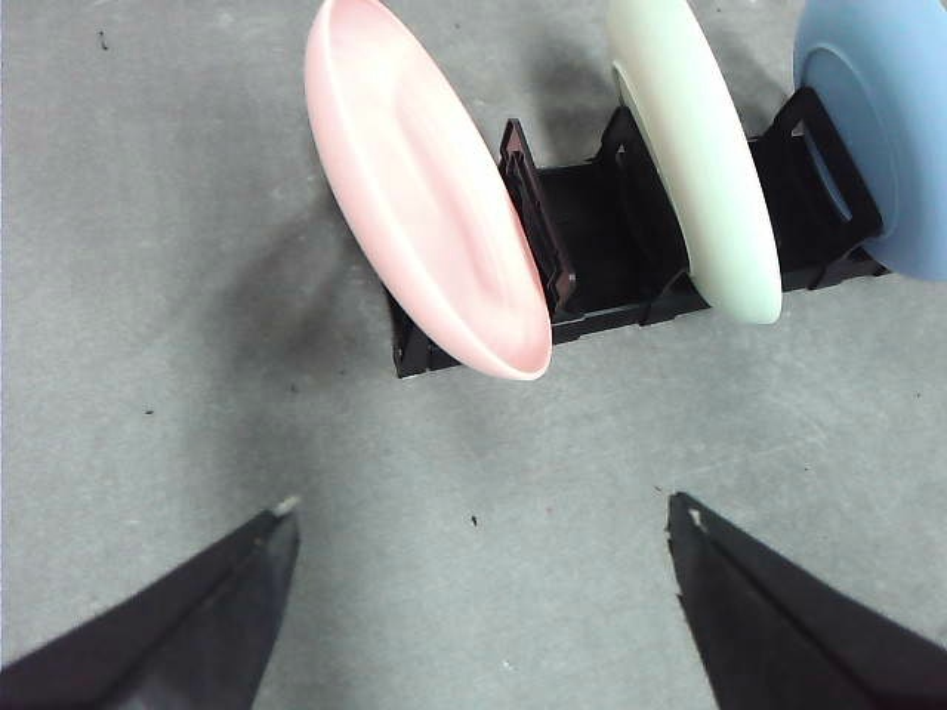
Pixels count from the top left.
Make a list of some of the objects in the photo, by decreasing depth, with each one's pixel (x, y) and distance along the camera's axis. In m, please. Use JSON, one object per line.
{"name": "blue plate", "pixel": [878, 67], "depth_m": 0.335}
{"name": "pink plate", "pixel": [420, 191], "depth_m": 0.324}

